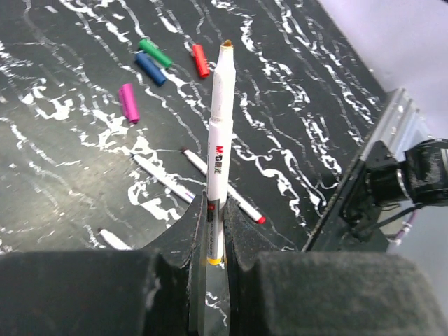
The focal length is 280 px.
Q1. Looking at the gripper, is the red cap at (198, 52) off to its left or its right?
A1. Left

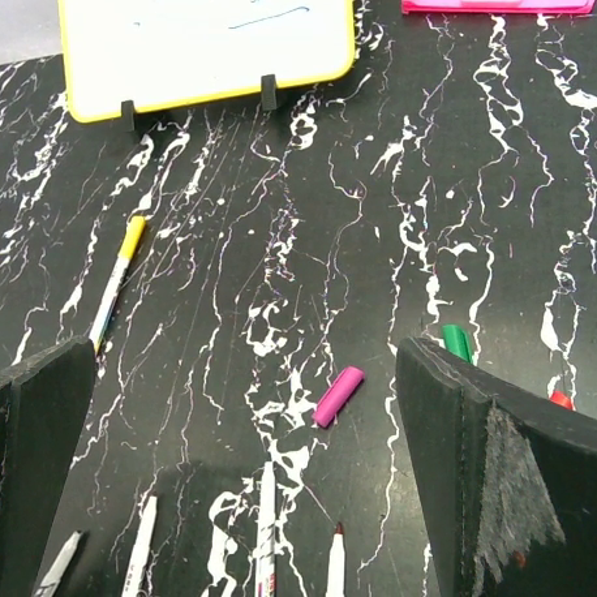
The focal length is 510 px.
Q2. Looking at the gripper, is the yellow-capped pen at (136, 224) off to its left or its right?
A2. Left

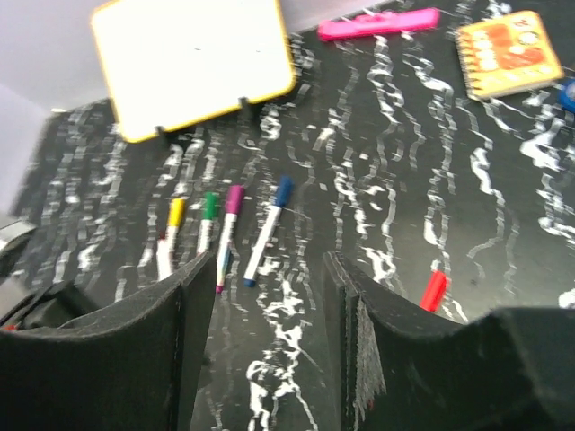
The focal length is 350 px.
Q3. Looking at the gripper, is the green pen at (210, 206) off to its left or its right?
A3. Left

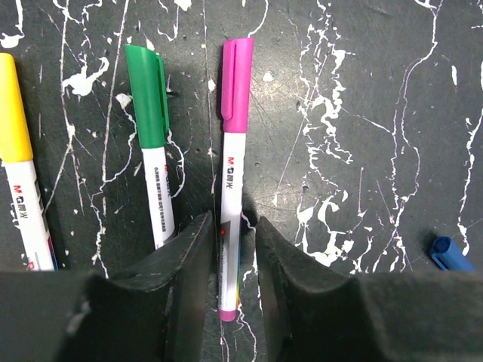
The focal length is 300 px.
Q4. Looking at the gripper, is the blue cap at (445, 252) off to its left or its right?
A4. Right

